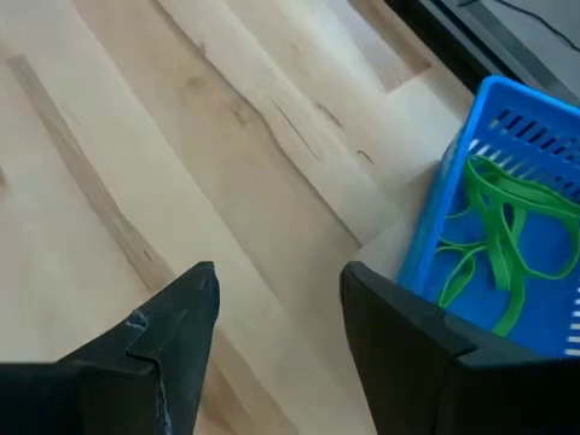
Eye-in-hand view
gripper close to the short green stretch at (509, 192): should it move right or left to back off? Left
Quick check: is the end effector to the right of the blue basket at (566, 150)? (Y/N) N
